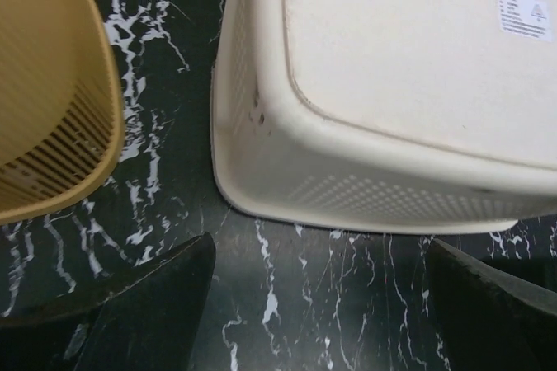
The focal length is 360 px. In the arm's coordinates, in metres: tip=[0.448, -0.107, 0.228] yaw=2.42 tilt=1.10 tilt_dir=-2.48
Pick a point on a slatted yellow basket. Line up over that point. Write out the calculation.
Slatted yellow basket: at (50, 100)
Where the gripper would land: (247, 261)
Gap right in the image ≈ -0.134 m
Gap up in the image ≈ 0.087 m
Image right, in the arm's axes = (cos(yaw), sin(yaw)) = (cos(2.42), sin(2.42)) = (-0.751, 0.661)
Image up, in the arm's axes = (-sin(yaw), cos(yaw)) = (-0.661, -0.751)
Move = gap right × image right + gap up × image up = -0.134 × (-0.751, 0.661) + 0.087 × (-0.661, -0.751) = (0.043, -0.154) m
Goal = tip + move = (0.448, -0.107) + (0.043, -0.154) = (0.491, -0.261) m
Length of the move = √(0.043² + (-0.154)²) = 0.160 m
Already lined up (within 0.02 m)? 0.160 ≥ 0.02, so no
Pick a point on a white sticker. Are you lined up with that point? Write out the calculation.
White sticker: at (520, 18)
Where the gripper would land: (247, 261)
Gap right in the image ≈ 0.145 m
Gap up in the image ≈ 0.156 m
Image right, in the arm's axes = (cos(yaw), sin(yaw)) = (cos(2.42), sin(2.42)) = (-0.751, 0.661)
Image up, in the arm's axes = (-sin(yaw), cos(yaw)) = (-0.661, -0.751)
Move = gap right × image right + gap up × image up = 0.145 × (-0.751, 0.661) + 0.156 × (-0.661, -0.751) = (-0.212, -0.021) m
Goal = tip + move = (0.448, -0.107) + (-0.212, -0.021) = (0.236, -0.128) m
Length of the move = √((-0.212)² + (-0.021)²) = 0.213 m
Lined up (within 0.02 m)? 0.213 ≥ 0.02, so no
